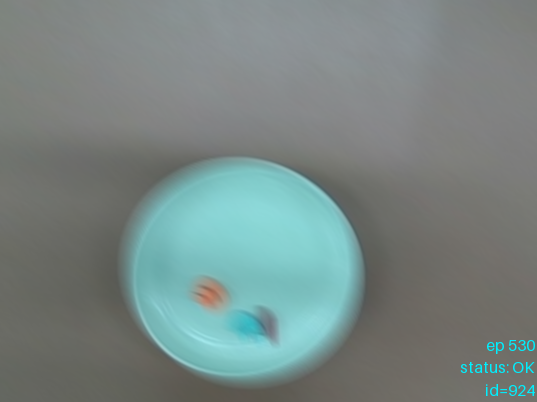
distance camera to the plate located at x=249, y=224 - 51.5 cm.
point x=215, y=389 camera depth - 55.0 cm.
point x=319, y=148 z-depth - 50.7 cm.
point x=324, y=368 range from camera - 54.7 cm.
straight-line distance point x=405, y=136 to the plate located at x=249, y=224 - 15.6 cm.
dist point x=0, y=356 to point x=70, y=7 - 31.8 cm.
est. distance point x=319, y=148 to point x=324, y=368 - 20.6 cm.
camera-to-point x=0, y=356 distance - 54.1 cm.
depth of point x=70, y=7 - 48.2 cm.
